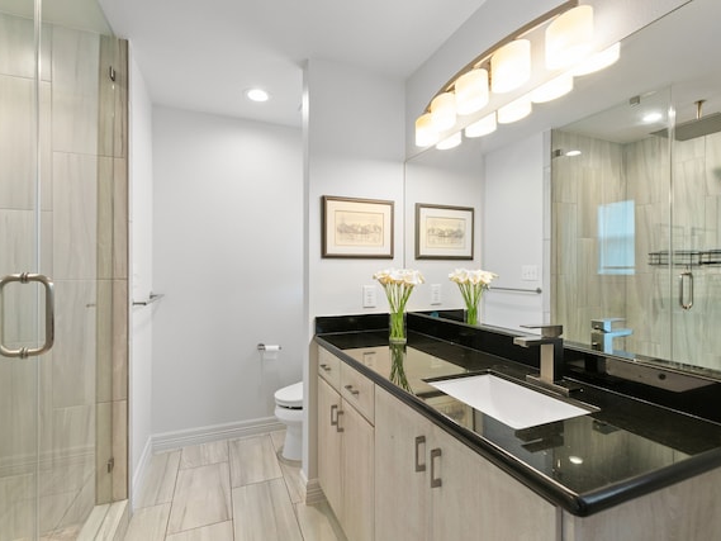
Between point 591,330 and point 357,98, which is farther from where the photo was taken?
point 357,98

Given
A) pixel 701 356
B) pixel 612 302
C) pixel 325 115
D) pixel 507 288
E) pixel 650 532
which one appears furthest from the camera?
pixel 325 115

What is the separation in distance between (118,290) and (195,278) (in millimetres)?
762

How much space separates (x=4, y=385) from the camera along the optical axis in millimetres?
1310

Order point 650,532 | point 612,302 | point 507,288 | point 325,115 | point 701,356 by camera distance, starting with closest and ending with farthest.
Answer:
point 650,532, point 701,356, point 612,302, point 507,288, point 325,115

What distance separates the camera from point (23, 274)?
4.21ft

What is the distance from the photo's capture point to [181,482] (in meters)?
2.22

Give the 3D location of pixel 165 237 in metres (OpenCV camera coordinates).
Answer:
(-1.36, -0.23, 2.59)

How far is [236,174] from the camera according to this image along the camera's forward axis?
276 centimetres

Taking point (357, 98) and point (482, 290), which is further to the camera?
point (357, 98)

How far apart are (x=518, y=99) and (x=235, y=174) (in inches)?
79.9

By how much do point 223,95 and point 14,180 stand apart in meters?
1.42

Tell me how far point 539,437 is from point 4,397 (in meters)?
1.72

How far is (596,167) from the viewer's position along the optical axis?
1.19 meters

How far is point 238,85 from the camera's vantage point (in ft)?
7.54

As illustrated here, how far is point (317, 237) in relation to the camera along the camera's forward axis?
203cm

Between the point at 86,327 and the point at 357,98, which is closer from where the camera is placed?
the point at 86,327

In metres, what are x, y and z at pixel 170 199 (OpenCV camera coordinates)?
(-1.33, -0.50, 2.60)

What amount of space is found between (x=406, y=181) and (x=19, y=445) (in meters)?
2.09

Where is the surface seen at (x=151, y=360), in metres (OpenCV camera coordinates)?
(-1.44, 0.62, 2.55)

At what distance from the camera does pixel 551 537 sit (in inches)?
25.2

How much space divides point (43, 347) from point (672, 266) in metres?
1.93

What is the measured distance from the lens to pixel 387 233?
218 centimetres
